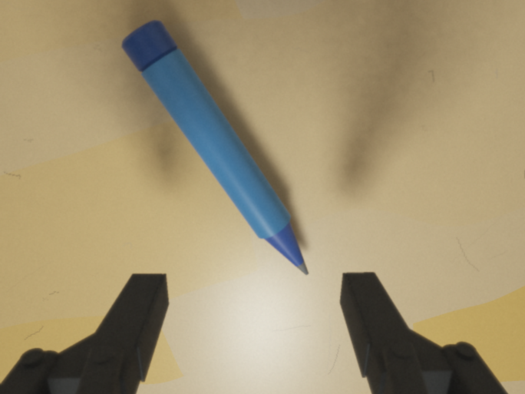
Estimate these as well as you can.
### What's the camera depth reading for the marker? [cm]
12.3

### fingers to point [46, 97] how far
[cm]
9.3

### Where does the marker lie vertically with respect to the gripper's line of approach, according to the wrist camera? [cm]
up: 4.5

